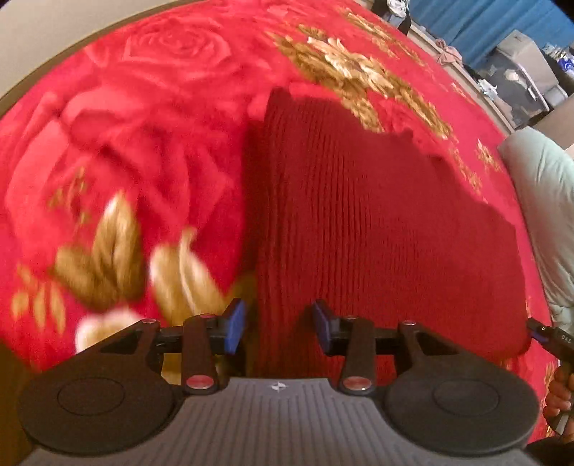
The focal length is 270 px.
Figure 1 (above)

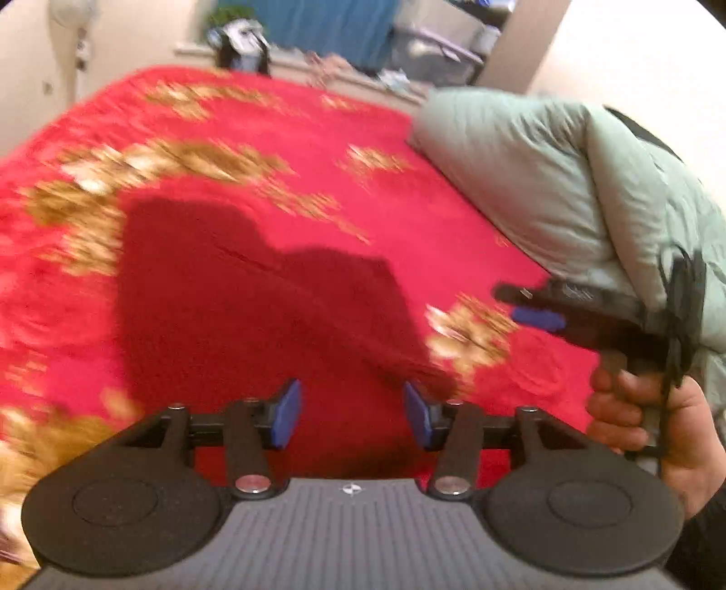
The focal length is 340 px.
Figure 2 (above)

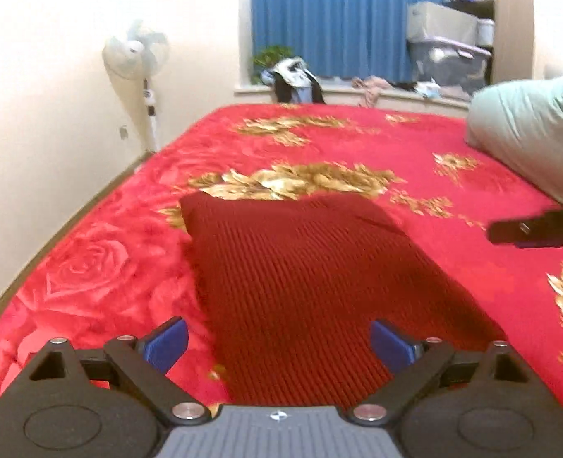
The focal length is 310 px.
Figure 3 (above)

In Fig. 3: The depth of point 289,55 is 82.0 inches.
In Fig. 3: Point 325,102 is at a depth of 79.3 inches.
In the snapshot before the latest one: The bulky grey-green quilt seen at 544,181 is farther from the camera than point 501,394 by 11.6 inches.
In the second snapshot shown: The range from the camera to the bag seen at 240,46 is 54.8 inches.
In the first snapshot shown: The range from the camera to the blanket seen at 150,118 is 8.3 inches.
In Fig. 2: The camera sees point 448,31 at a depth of 67.6 inches.
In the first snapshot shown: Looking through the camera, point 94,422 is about 1.5 inches away.
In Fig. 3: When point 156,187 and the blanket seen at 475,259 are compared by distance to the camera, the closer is the blanket seen at 475,259.
